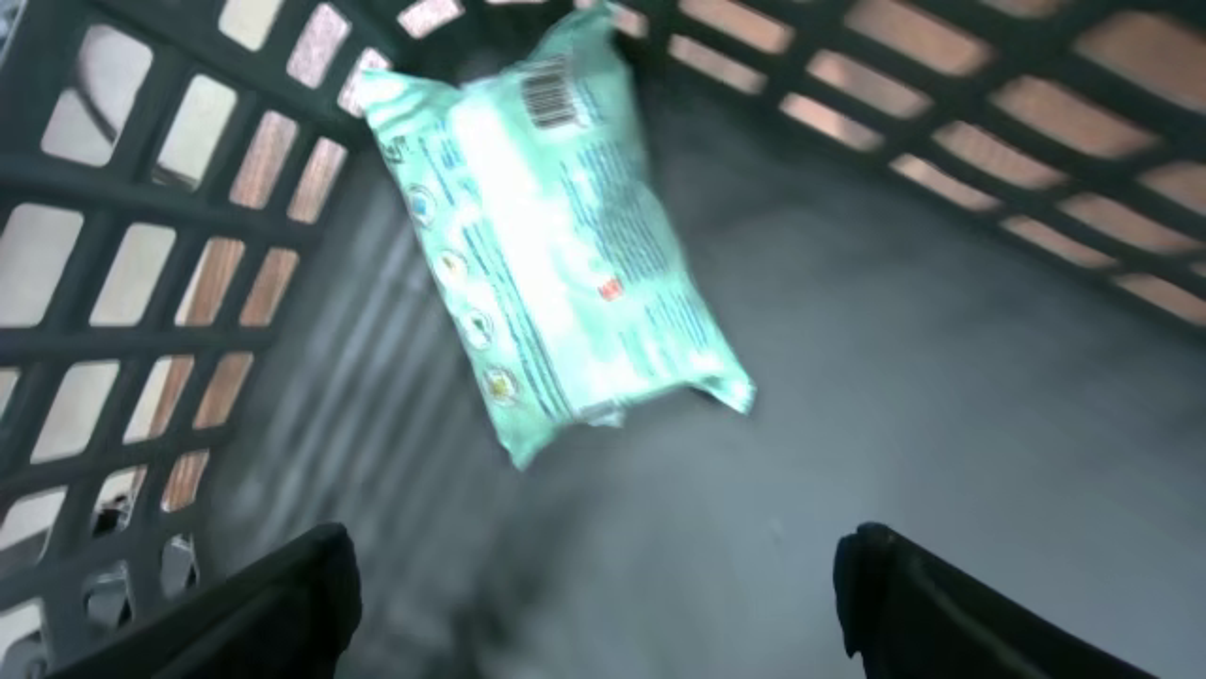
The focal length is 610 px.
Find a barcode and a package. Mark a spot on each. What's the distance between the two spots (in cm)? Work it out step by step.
Barcode: at (551, 106), depth ≈ 16.4 cm
Package: at (513, 149), depth ≈ 16.2 cm
Offset across the image ≈ 1.6 cm
Depth offset = 16.4 - 16.2 = 0.2 cm
Straight-line distance = sqrt(offset across the image^2 + depth offset^2) = sqrt(1.6^2 + 0.2^2) = 1.6 cm
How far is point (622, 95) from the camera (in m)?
0.172
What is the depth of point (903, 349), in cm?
19.8
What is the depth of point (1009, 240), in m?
0.193
